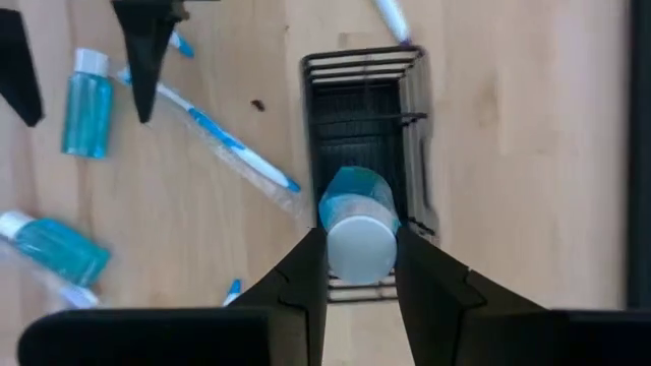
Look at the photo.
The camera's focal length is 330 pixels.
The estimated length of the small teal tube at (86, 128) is 9.0 cm.
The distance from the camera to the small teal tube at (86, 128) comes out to 27.7 cm.
